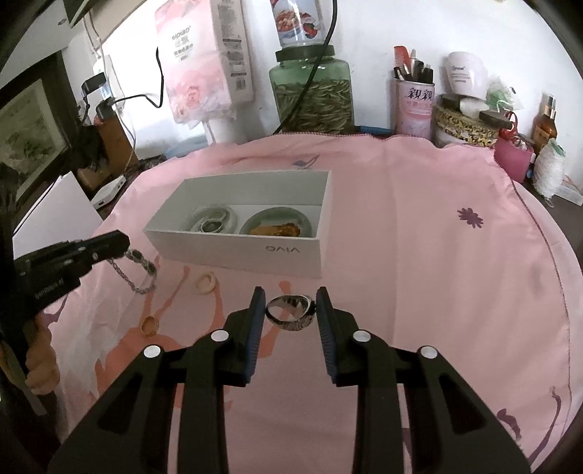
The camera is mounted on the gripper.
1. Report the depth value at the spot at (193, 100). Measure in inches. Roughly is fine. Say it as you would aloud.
Eleven inches.
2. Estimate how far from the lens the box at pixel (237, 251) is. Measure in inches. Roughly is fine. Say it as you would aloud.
Seven inches.
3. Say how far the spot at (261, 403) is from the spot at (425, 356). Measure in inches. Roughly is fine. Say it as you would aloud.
Four inches.
